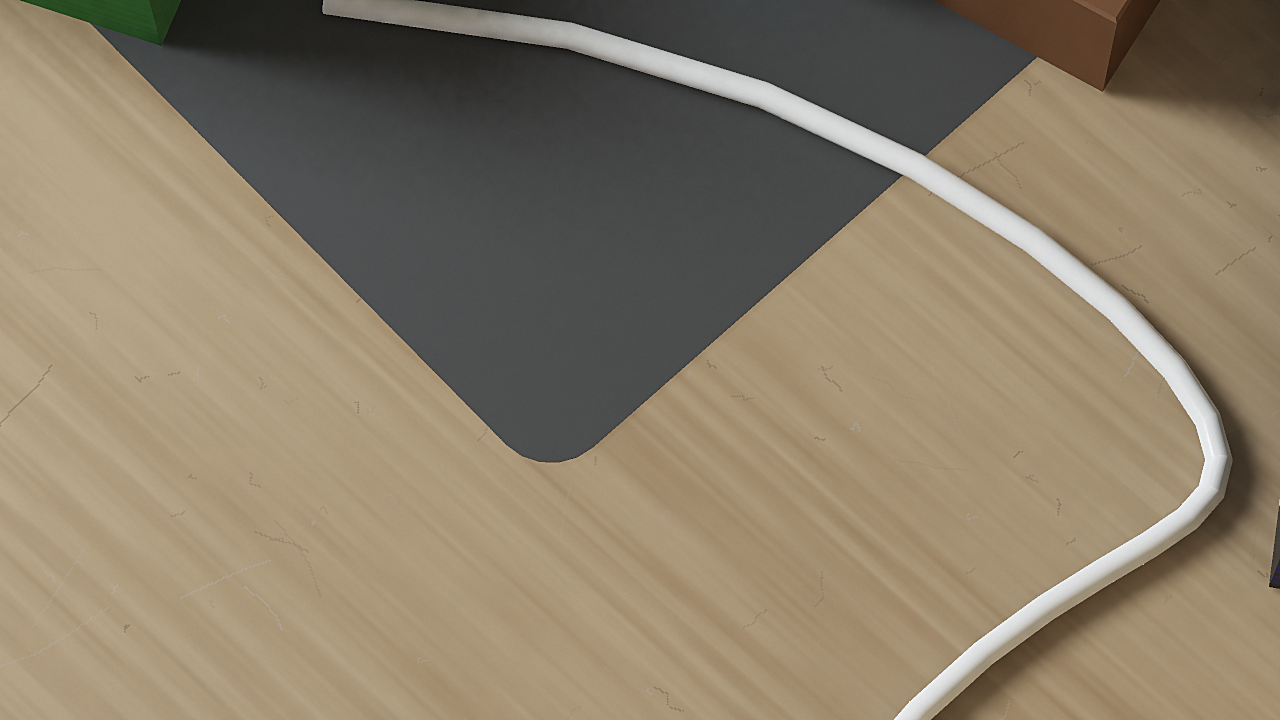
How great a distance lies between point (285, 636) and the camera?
0.94 meters

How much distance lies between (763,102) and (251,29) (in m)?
0.12

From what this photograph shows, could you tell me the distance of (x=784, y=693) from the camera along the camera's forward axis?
93.0 cm

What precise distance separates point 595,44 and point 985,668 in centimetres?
16.8

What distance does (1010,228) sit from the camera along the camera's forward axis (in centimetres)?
96.2

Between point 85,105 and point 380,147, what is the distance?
0.221ft

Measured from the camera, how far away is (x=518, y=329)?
96.1cm

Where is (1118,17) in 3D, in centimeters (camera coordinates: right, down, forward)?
(10.4, -7.4, 94.7)

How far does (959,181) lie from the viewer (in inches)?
38.05

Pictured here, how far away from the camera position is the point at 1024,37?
0.98 m

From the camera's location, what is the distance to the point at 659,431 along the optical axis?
3.124 ft

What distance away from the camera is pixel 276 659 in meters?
0.93

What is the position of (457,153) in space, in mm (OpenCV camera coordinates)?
(-41, -46, 976)

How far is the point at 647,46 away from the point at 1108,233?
0.11 m

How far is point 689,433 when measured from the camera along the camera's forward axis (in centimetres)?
95.2

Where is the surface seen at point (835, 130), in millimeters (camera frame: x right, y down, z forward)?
(43, -51, 971)

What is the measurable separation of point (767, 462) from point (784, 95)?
8.5cm

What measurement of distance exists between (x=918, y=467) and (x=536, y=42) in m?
0.13
